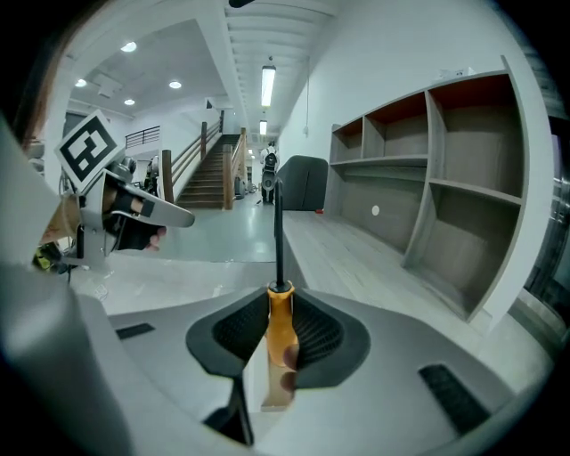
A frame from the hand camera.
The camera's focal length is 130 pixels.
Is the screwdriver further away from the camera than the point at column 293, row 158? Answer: no
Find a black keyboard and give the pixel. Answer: no black keyboard in this image
